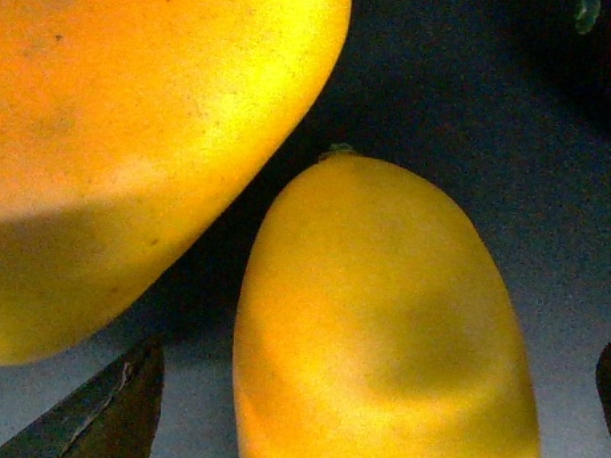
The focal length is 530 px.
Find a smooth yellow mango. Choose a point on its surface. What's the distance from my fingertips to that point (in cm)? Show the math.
Where the fingertips would meet: pixel (377, 358), depth ≈ 10.0 cm
Smooth yellow mango: pixel (384, 393), depth ≈ 8.0 cm
Ahead = object depth − fingertip depth = 8.0 − 10.0 = -2.0 cm
Right of the fingertips ≈ -0.1 cm
Down from the fingertips ≈ 0.1 cm
Straight-line distance = √(ahead² + right² + down²) = √((-2.0)² + (-0.1)² + 0.1²) = 2.0 cm
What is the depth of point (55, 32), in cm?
7.3
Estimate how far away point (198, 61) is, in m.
0.078
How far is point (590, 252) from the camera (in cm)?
14.4
